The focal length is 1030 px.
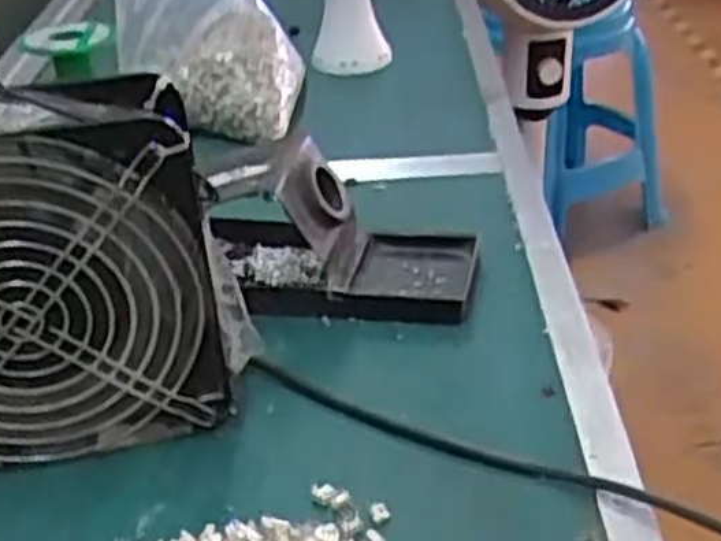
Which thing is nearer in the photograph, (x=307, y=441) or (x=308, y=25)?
(x=307, y=441)

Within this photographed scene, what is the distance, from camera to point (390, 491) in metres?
0.417

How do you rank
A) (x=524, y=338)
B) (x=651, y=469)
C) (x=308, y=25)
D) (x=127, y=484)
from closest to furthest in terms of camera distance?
(x=127, y=484), (x=524, y=338), (x=308, y=25), (x=651, y=469)

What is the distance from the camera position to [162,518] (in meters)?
0.413

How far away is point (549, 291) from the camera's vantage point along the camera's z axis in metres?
0.529

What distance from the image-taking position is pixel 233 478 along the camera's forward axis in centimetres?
43.0

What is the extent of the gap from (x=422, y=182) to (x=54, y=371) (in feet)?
0.984

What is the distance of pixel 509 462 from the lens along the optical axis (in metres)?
0.423

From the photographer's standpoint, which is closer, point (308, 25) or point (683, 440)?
point (308, 25)

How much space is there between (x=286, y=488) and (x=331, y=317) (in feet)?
0.402

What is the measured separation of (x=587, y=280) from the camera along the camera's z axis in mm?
1859

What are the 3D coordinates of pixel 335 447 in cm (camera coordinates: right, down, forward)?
(-1.0, 7.5, 43.8)

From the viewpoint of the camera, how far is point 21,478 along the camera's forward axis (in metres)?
0.441

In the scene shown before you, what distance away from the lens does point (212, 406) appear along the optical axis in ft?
1.478

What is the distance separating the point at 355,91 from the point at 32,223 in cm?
62.4

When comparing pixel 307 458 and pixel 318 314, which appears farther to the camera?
pixel 318 314

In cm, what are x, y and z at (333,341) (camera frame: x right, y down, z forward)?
(-1.3, 3.5, 51.3)

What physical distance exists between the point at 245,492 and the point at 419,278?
171 millimetres

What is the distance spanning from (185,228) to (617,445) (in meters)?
0.199

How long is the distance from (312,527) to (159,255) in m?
0.122

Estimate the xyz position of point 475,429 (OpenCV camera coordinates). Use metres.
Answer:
(0.050, 0.069, 0.446)

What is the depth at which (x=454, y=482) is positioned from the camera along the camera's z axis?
0.420m

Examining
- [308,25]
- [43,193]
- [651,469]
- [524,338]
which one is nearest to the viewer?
[43,193]
